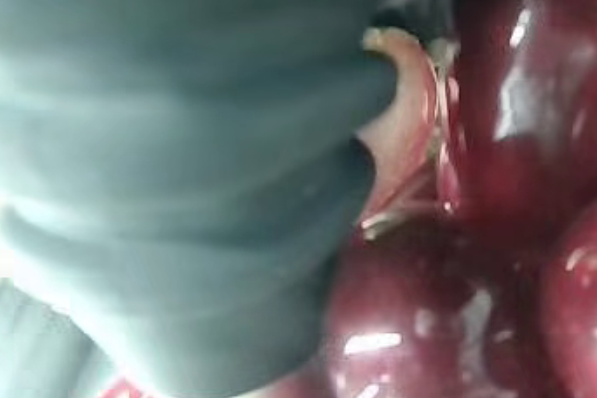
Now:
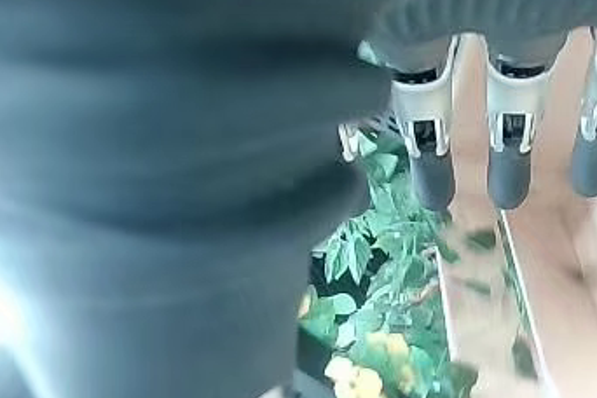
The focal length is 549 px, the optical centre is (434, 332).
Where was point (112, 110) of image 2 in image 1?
moved
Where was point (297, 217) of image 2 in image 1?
on the gripper
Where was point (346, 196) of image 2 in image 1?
on the gripper
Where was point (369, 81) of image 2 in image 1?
on the gripper
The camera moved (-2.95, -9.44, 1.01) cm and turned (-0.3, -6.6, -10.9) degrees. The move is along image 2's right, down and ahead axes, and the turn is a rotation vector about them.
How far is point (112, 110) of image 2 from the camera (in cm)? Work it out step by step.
In image 1: it moved, so can't triangulate
Depth by eye ≈ 4.9 cm
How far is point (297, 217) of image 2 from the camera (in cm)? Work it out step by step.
In image 1: it moves with the camera, so can't triangulate
Depth by eye ≈ 6.8 cm
